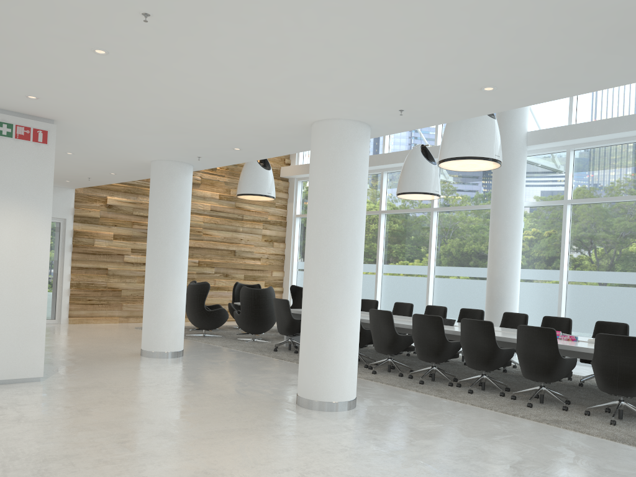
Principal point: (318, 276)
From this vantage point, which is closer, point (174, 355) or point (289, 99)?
point (289, 99)

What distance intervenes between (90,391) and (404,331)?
5.23 m

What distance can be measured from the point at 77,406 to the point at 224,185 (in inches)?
410

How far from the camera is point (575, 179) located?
11027mm

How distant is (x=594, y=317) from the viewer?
10.7m

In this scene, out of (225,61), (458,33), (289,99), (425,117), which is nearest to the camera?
(458,33)

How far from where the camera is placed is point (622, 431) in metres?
5.62

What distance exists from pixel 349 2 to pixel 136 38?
1.68m

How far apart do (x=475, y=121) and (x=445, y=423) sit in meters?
4.08

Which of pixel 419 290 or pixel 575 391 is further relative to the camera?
pixel 419 290

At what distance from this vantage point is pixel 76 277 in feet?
41.6

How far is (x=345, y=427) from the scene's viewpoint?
5249 mm

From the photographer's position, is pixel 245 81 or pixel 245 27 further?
pixel 245 81

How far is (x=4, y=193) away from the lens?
20.3 feet

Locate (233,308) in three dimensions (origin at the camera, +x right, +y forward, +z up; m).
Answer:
(-2.04, 13.24, -0.78)

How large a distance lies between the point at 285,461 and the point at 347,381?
1.81 metres

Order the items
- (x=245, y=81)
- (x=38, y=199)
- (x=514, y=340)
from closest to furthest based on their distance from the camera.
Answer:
(x=245, y=81), (x=38, y=199), (x=514, y=340)

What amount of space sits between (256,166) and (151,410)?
759 cm

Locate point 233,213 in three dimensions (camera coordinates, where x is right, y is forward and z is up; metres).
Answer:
(-2.36, 15.35, 1.76)

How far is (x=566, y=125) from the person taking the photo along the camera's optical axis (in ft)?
34.9

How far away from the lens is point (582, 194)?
10.9 m

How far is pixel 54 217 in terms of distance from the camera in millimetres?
12349

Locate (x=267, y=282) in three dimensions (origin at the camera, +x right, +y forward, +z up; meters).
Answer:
(-1.50, 16.27, -0.18)
